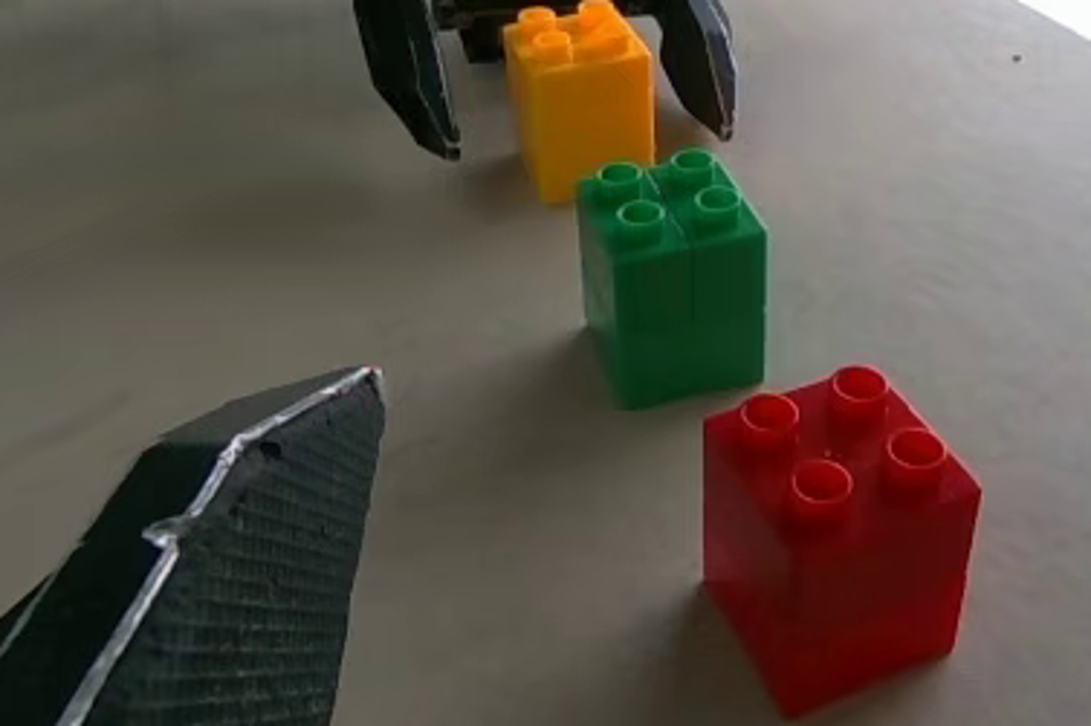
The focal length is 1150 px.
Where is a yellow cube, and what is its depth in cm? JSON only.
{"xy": [580, 70], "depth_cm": 27.5}
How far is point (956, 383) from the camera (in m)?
0.236
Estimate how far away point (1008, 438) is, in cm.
22.2
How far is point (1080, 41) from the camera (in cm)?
36.8
